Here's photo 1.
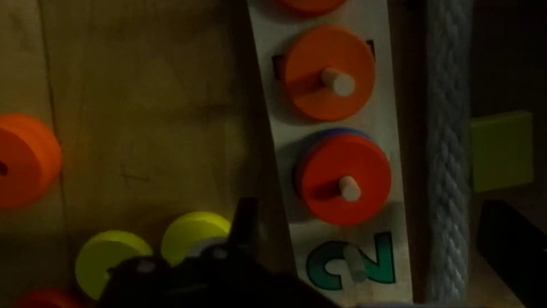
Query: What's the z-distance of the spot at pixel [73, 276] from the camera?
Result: Roughly 20.7 cm.
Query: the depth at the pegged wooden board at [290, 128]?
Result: Roughly 17.4 cm.
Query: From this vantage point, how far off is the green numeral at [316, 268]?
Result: Roughly 19.4 cm.
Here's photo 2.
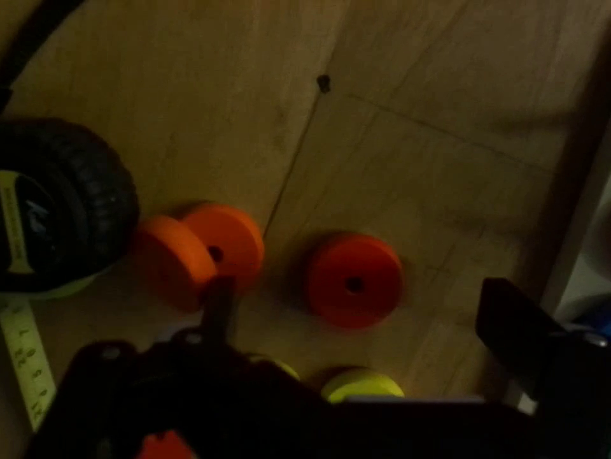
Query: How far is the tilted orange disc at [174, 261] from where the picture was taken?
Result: Roughly 15.7 cm.
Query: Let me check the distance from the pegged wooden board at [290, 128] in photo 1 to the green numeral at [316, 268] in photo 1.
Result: Roughly 6.9 cm.
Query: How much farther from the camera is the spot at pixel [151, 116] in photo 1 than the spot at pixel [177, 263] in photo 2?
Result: 2.5 cm.
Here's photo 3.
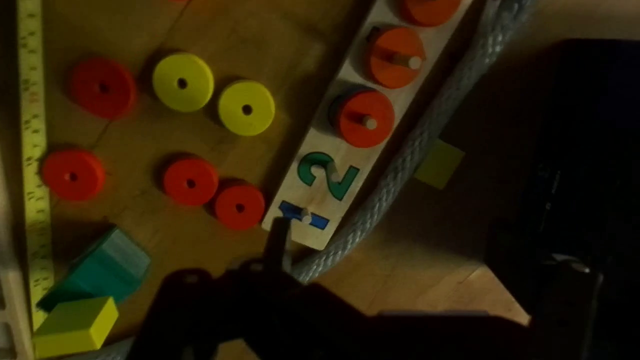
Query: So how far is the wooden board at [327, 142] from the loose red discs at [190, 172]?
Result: Roughly 9.7 cm.
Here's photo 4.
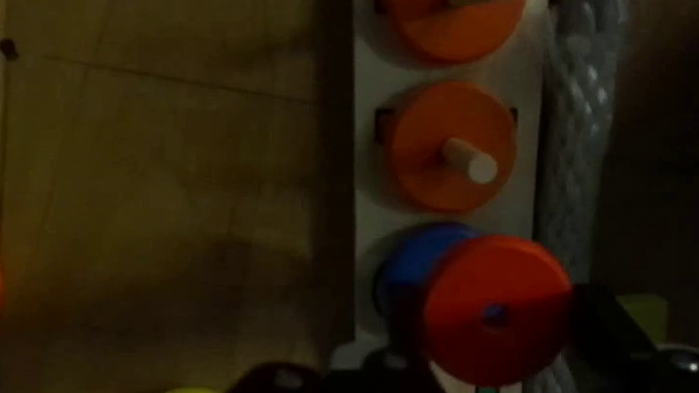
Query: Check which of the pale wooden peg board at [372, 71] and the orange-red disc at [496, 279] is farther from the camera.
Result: The pale wooden peg board.
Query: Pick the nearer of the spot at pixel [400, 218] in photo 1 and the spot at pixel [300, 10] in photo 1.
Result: The spot at pixel [300, 10] in photo 1.
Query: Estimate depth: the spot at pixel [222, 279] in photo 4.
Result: Roughly 22.0 cm.
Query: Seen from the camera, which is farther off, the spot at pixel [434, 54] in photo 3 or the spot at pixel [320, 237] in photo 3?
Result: The spot at pixel [320, 237] in photo 3.
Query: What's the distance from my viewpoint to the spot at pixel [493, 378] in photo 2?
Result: Roughly 19.2 cm.
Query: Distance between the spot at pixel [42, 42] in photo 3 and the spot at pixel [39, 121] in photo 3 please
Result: Roughly 4.8 cm.
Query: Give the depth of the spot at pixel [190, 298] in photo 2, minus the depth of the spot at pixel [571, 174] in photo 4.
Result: -3.9 cm.
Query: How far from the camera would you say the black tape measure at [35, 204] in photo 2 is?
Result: Roughly 14.3 cm.
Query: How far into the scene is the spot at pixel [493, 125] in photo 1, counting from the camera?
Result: Roughly 17.6 cm.
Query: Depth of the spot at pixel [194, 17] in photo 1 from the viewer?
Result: Roughly 17.0 cm.
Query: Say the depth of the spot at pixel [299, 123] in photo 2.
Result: Roughly 16.4 cm.
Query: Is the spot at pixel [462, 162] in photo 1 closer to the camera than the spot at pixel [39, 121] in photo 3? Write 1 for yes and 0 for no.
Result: 1
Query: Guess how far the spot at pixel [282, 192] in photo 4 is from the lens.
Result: Roughly 21.5 cm.
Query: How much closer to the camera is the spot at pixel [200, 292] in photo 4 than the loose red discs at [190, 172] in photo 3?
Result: 3.3 cm.
